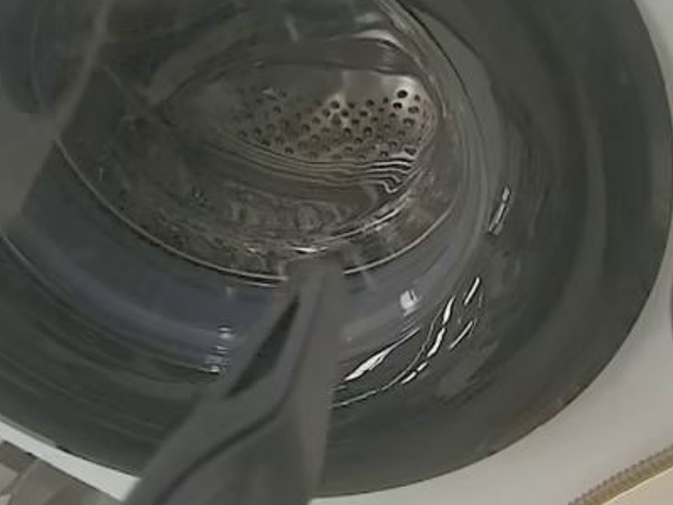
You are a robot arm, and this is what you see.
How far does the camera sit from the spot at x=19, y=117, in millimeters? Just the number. 508
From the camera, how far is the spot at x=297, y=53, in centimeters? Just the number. 47.2
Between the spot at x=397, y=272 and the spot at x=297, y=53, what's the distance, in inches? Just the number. 6.4
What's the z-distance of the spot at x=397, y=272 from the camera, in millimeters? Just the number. 555
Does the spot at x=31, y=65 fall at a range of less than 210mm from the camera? nope
